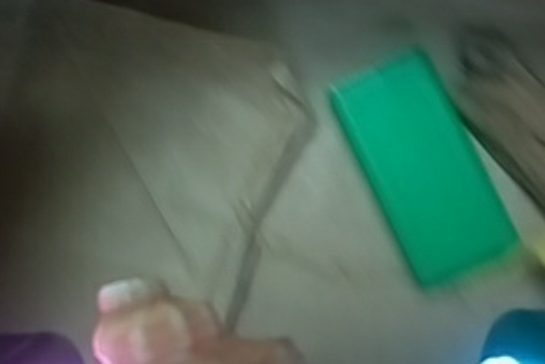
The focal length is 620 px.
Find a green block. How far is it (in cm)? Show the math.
Position in the image: (426, 174)
Opposite edges: (375, 69), (472, 269)
Size in the image = sqrt((472 - 375)^2 + (269 - 69)^2) = 222 px
Real size ≈ 6.1 cm
Distance from the camera = focal length * real size / size in the image = 620 * 6.1 / 222 = 17.0 cm
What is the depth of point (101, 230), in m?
0.183
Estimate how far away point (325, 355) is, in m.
0.174
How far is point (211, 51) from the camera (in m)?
0.182
